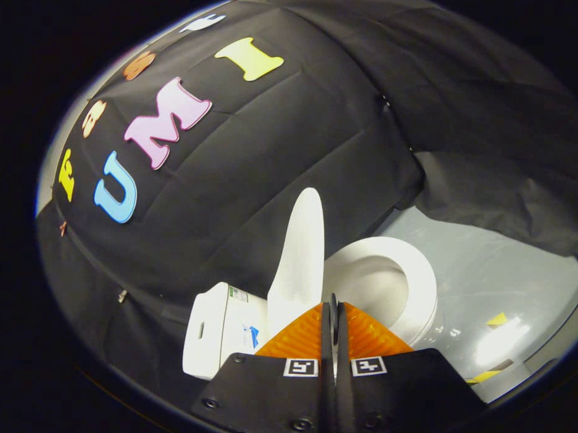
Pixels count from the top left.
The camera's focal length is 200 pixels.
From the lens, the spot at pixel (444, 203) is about 85.6 cm away.
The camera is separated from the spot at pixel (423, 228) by 90.8 cm.
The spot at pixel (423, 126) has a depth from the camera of 61.0 cm.
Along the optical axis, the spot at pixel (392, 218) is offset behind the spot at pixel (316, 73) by 55.1 cm.
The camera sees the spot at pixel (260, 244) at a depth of 96.8 cm.
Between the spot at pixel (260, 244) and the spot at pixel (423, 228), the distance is 88.1 cm.
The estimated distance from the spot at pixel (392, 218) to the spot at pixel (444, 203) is 37.3 cm.
